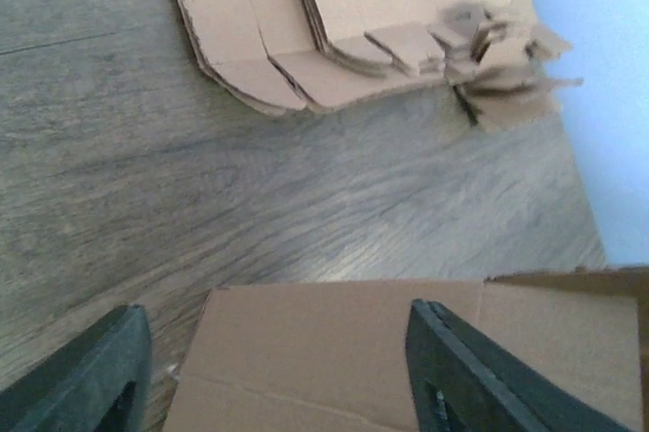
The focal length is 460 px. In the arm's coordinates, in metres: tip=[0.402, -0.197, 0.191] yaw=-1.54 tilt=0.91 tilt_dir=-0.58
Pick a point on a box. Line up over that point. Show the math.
Box: pixel (290, 361)
Spot straight below the gripper: (73, 307)
Gap right in the image: about 0.069 m
Gap up in the image: about -0.022 m
Image right, in the arm's axes = (cos(yaw), sin(yaw)) = (cos(-1.54), sin(-1.54)) = (0.031, -1.000)
Image up, in the arm's axes = (-sin(yaw), cos(yaw)) = (1.000, 0.031)
Move = gap right * image right + gap up * image up = 0.069 * (0.031, -1.000) + (-0.022) * (1.000, 0.031) = (-0.020, -0.070) m
Goal = tip + move = (0.402, -0.197) + (-0.020, -0.070) = (0.382, -0.267) m
Distance to move = sqrt((-0.020)^2 + (-0.070)^2) = 0.073 m
Already lined up (within 0.02 m)? 0.073 >= 0.02, so no
